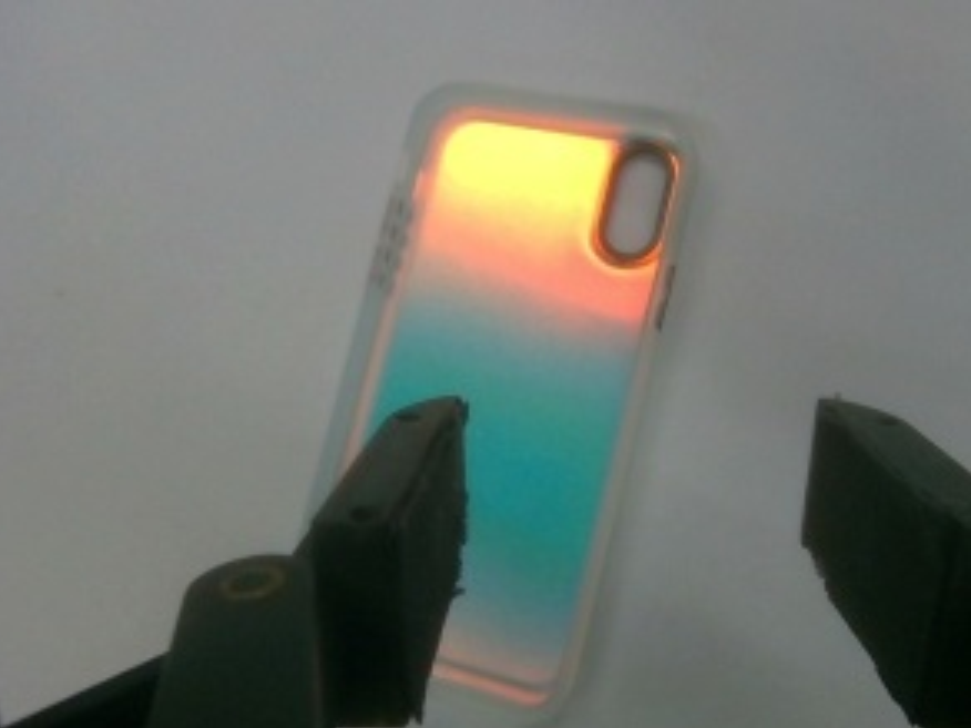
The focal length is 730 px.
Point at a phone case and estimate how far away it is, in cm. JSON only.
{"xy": [517, 300], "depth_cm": 18.6}
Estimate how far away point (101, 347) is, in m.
0.206
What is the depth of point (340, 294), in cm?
19.5
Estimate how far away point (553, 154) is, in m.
0.186
